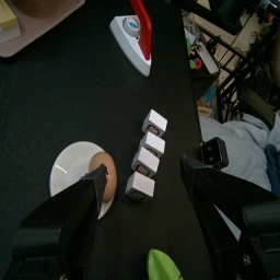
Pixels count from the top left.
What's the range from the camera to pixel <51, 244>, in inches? Pixel <51, 244> sits about 2.7 inches away.
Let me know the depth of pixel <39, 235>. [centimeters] Depth: 6.9 centimeters.
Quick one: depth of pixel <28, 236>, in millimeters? Close to 69 millimeters.
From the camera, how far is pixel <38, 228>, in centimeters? About 7.0 centimeters.
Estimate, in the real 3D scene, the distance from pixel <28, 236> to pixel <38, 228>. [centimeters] The distance is about 0.4 centimeters.
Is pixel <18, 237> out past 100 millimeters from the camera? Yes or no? no
